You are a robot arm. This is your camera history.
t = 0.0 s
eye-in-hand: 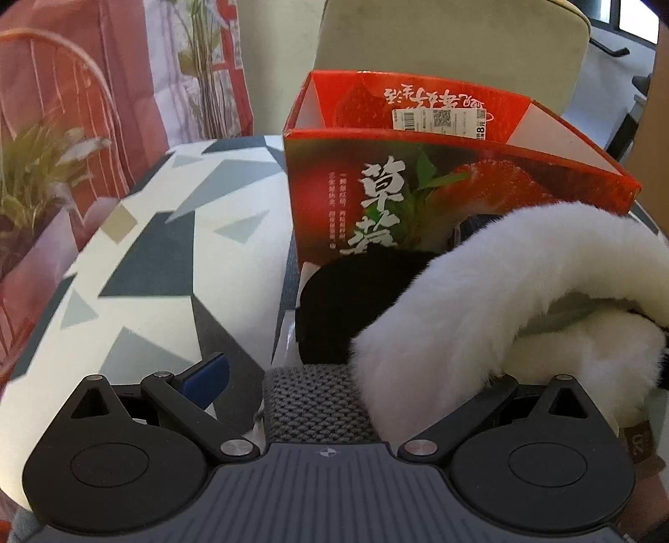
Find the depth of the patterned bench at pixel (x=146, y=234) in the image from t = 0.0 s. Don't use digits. thirty-two centimetres
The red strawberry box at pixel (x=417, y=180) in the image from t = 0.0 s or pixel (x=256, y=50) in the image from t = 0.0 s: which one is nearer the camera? the red strawberry box at pixel (x=417, y=180) in the image from t = 0.0 s
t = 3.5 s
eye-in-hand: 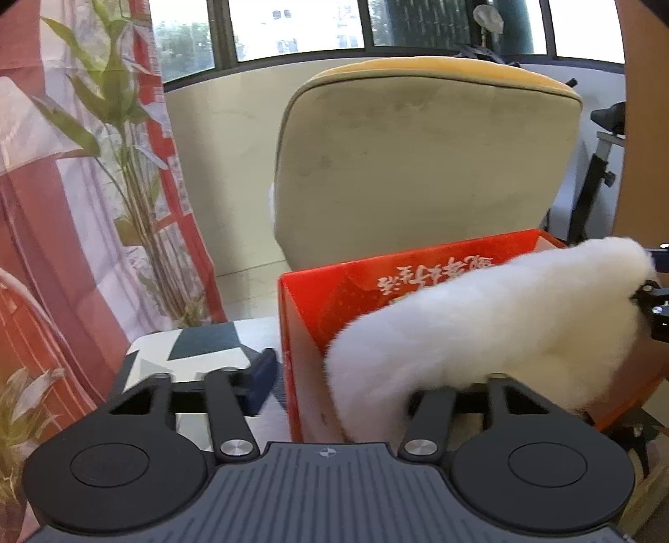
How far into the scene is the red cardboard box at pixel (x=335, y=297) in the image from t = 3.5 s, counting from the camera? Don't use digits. thirty-one centimetres
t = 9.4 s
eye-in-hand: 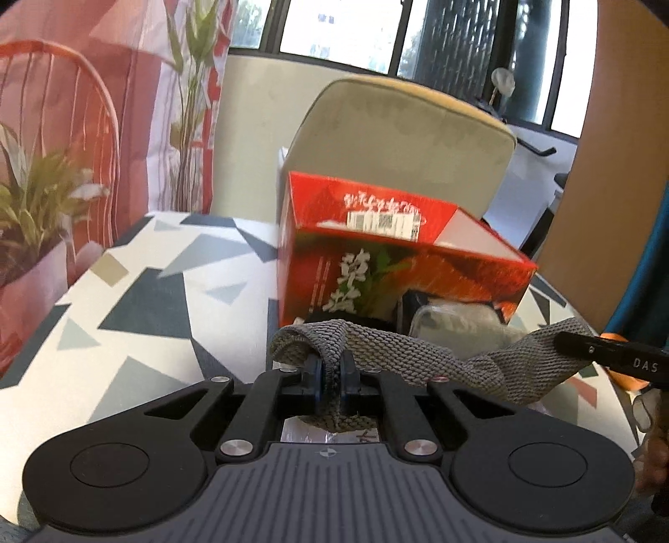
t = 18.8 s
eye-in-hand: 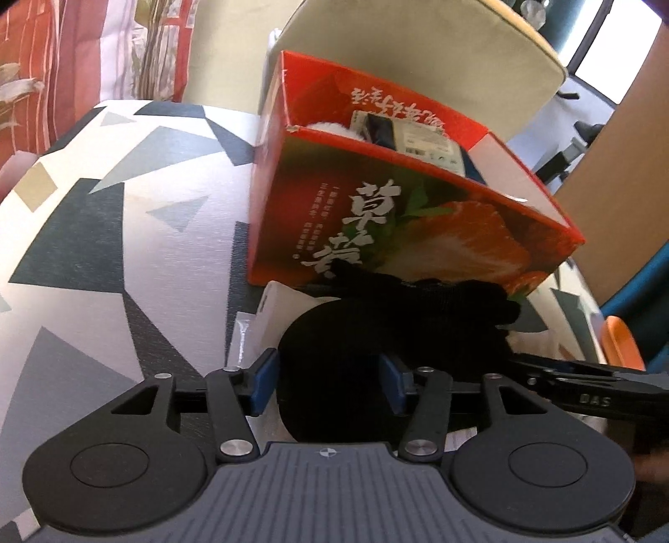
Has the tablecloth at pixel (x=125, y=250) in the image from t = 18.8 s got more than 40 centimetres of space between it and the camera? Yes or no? no
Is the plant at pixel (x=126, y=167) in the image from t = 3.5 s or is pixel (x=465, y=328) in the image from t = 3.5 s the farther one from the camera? the plant at pixel (x=126, y=167) in the image from t = 3.5 s
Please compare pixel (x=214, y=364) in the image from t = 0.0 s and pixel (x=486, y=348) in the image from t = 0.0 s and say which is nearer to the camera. pixel (x=486, y=348) in the image from t = 0.0 s
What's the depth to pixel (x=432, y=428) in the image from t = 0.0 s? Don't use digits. seven centimetres
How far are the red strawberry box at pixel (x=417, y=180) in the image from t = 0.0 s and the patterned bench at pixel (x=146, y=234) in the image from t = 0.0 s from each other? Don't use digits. thirty centimetres
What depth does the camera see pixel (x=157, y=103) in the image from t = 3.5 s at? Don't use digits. fifty-three centimetres
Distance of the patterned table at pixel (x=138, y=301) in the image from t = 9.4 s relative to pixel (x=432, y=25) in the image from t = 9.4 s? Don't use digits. two hundred twenty-three centimetres
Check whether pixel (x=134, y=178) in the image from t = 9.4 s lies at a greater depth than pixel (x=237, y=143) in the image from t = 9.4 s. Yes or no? no
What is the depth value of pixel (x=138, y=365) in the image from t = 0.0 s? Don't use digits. twenty-one centimetres
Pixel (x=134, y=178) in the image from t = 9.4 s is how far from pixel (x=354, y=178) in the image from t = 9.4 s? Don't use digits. forty-one centimetres
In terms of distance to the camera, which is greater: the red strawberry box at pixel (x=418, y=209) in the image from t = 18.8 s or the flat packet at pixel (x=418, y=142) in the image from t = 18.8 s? the flat packet
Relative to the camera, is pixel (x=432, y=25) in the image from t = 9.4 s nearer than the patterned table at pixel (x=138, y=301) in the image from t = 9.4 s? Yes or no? no
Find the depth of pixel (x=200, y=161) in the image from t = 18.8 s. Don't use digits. thirty-one centimetres
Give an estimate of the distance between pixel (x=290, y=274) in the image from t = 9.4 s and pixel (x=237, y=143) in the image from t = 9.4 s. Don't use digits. one hundred fifty-three centimetres
